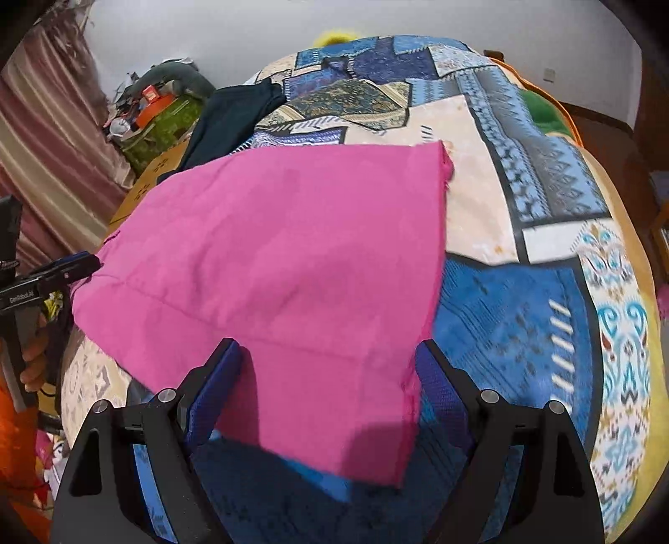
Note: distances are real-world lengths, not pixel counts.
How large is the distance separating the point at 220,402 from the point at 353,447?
0.053 meters

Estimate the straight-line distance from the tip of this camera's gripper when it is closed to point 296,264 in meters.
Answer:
0.047

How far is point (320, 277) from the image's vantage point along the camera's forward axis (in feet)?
0.424

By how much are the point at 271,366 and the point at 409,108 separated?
38.8 centimetres

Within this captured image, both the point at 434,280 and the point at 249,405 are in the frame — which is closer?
the point at 249,405

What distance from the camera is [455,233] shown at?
16.6cm

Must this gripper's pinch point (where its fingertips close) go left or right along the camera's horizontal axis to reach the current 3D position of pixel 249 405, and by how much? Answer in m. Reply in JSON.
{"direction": "left", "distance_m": 0.033}

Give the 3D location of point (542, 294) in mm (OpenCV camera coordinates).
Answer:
(119, 9, 106)

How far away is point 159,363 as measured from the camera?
10.4 cm

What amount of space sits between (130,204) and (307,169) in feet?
2.750

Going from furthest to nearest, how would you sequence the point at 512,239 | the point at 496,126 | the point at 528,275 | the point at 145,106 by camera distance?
the point at 145,106, the point at 496,126, the point at 512,239, the point at 528,275

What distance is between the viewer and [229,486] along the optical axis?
0.083 meters

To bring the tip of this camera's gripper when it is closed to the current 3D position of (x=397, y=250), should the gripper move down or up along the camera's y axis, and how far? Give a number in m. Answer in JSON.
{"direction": "up", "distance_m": 0.052}

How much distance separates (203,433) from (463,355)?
0.380 feet

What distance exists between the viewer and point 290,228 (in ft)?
0.515

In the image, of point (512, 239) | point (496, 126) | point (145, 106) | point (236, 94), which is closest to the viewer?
point (512, 239)

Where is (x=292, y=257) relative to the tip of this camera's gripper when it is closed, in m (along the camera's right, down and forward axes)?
(-0.019, -0.047, 0.008)

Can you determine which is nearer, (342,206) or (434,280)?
(434,280)

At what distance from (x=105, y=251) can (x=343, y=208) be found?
0.231 meters

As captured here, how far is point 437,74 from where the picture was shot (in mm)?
345

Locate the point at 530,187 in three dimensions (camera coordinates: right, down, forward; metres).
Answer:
(0.153, -0.068, 0.141)

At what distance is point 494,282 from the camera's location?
0.412 ft

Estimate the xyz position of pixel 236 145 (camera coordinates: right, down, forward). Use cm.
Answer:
(-14.3, -20.8, 35.1)

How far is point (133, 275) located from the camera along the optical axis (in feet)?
0.459

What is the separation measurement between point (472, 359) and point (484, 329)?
0.018 m

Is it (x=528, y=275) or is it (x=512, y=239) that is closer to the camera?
(x=528, y=275)

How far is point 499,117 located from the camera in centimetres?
22.4
